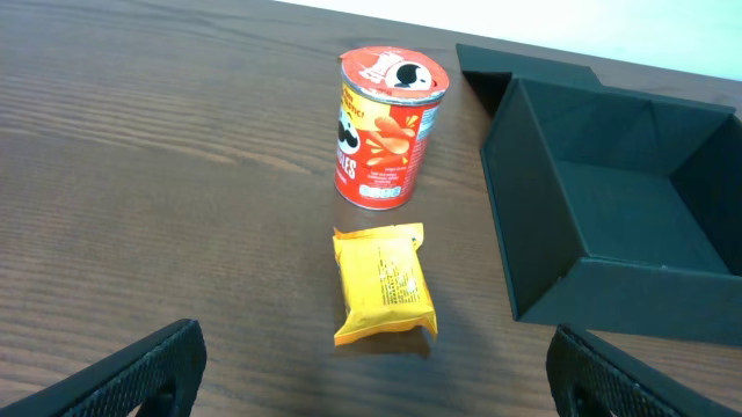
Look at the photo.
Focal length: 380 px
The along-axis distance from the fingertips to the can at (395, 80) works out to 18.1 centimeters.
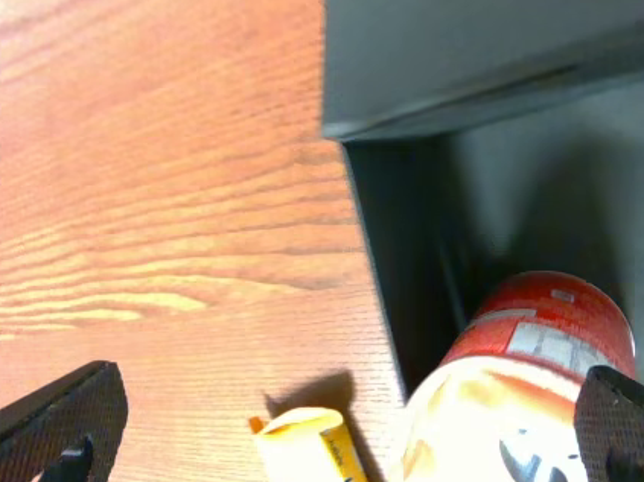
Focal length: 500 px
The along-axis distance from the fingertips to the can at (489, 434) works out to 2.1 centimeters.
